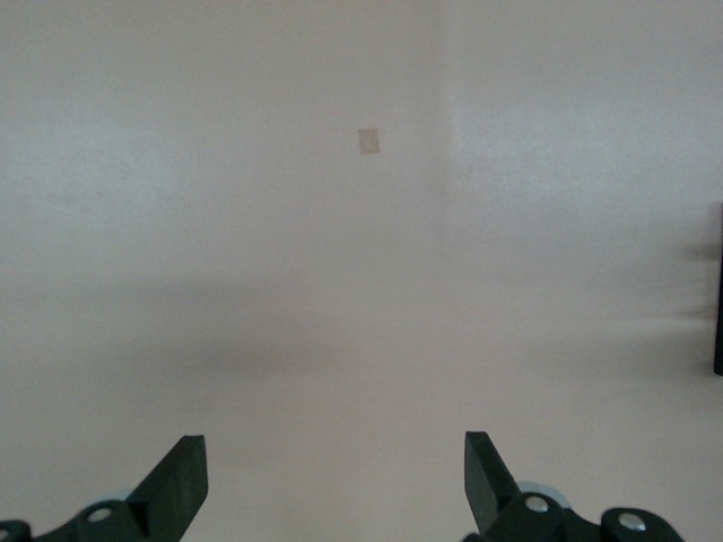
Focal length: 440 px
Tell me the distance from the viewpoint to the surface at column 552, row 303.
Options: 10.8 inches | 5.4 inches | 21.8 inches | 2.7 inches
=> 21.8 inches
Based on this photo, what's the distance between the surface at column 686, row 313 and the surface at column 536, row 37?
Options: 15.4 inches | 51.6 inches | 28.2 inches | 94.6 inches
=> 15.4 inches
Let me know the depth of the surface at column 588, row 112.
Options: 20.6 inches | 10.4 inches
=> 20.6 inches
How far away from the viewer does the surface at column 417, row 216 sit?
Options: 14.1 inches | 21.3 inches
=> 21.3 inches
